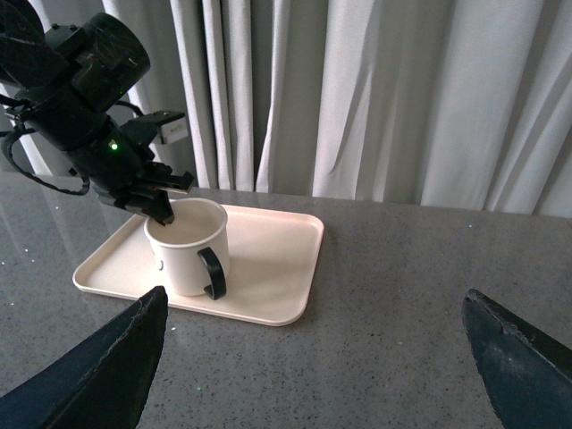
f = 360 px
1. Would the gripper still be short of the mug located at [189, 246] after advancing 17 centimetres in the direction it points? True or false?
true
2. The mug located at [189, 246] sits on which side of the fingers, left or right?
Left, as far as I can tell.
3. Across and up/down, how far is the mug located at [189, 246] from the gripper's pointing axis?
Move 11.0 centimetres to the left and 14.1 centimetres down.
